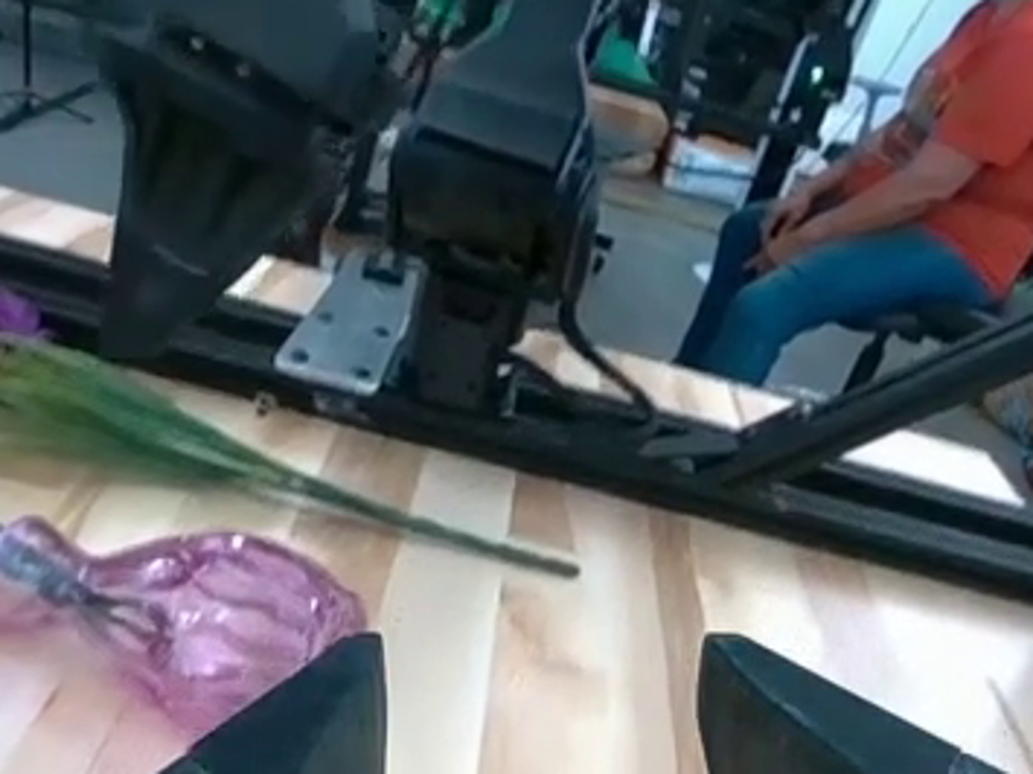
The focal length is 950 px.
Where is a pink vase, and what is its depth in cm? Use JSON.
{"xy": [210, 609], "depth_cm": 28.9}
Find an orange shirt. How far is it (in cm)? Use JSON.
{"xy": [1014, 88], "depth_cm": 159.6}
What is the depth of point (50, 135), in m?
3.179
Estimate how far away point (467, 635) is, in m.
0.348
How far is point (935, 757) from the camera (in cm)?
7.4
